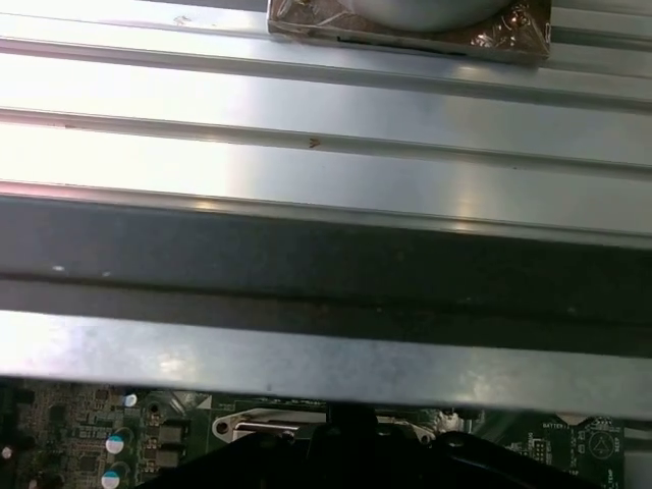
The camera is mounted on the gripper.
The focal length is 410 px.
What's the range from the camera to the spot at (578,211)?
Answer: 22.8 cm
For this image, is the camera closer to the spot at (20,429) or not, when compared with the spot at (257,115)? (Y/N)
Answer: Y
Please tell me the depth of the spot at (500,90) as seen from the camera.
Answer: 23.3 cm
Say the depth of the spot at (44,21).
Answer: 22.4 cm
Estimate the distance that separates the spot at (452,53) and the spot at (257,115).
Answer: 11.8 cm
Depth of the spot at (150,197) from the viewer?
Answer: 21.8 cm
